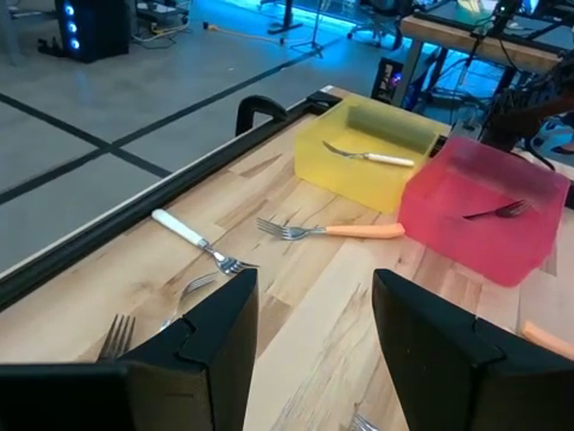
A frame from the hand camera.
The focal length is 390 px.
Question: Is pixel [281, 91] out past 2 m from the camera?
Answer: Yep.

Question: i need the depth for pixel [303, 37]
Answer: It's about 4.23 m away.

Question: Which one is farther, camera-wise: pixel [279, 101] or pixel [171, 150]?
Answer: Pixel [279, 101] is the more distant one.

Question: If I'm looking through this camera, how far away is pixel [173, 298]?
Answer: Estimated at 0.40 m.

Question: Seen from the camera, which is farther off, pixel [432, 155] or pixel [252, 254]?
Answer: Pixel [432, 155] is further.

